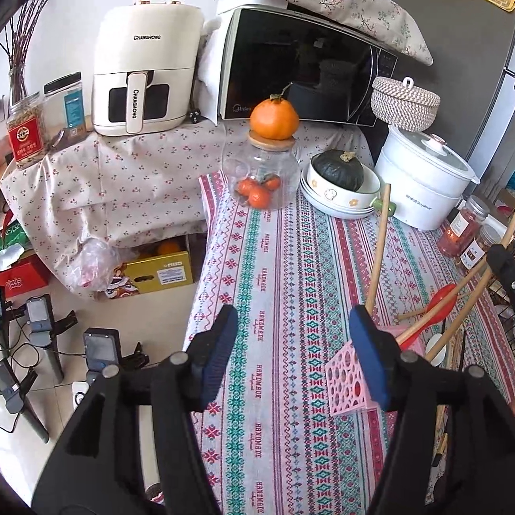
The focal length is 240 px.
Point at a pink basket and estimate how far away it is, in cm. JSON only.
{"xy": [348, 394], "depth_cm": 19.8}
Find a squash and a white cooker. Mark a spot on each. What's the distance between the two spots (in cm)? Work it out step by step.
Squash: at (335, 165), depth ≈ 42.4 cm
White cooker: at (427, 178), depth ≈ 41.9 cm
Offset in the image plane ≈ 19.2 cm
Depth offset = 42.4 - 41.9 = 0.5 cm
Total distance = √(offset in the image plane² + depth offset²) = √(19.2² + 0.5²) = 19.2 cm
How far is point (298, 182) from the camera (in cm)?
46.3
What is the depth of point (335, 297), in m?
0.349
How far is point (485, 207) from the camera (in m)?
0.397
